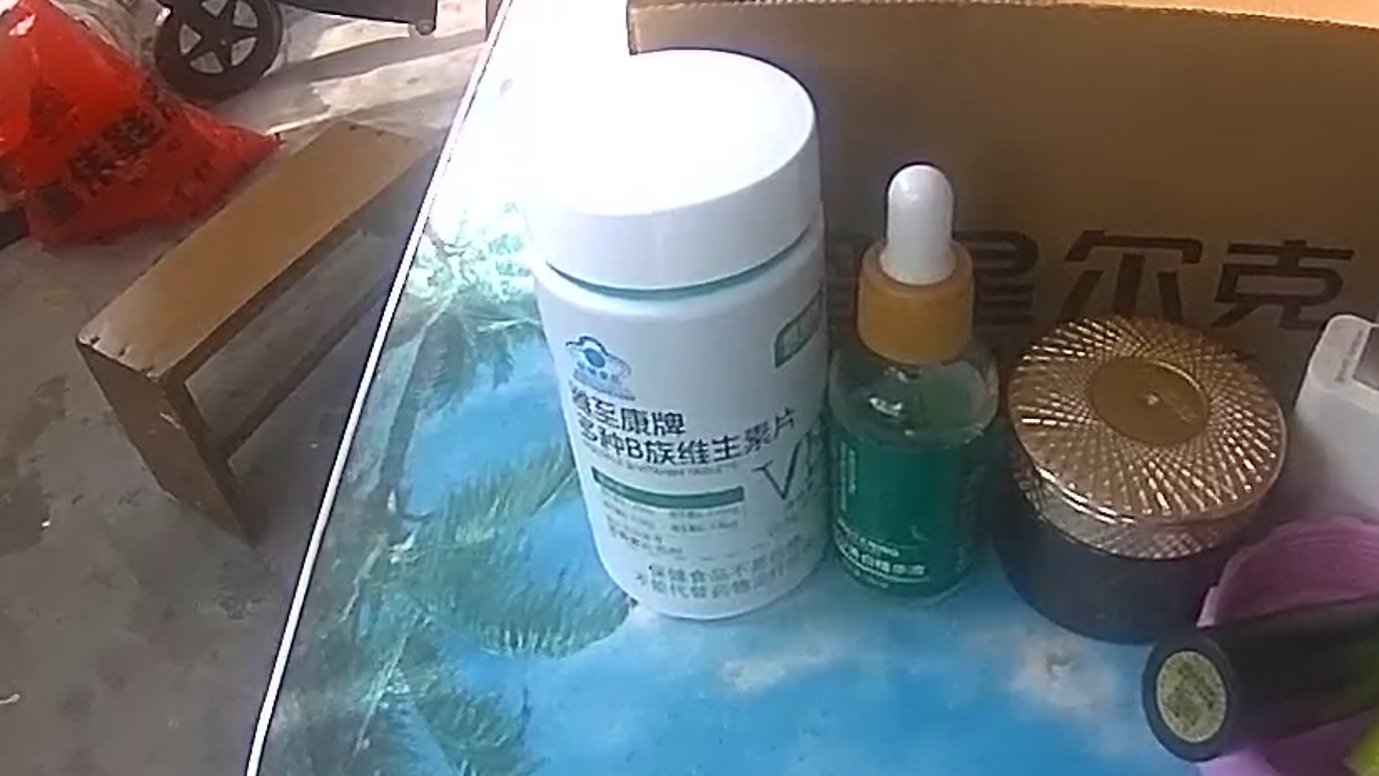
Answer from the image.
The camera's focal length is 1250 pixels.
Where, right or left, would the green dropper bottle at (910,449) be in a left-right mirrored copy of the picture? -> left
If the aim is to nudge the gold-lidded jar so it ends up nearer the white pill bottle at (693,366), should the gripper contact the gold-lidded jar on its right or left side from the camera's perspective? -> right
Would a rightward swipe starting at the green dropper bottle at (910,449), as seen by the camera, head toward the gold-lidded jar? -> yes
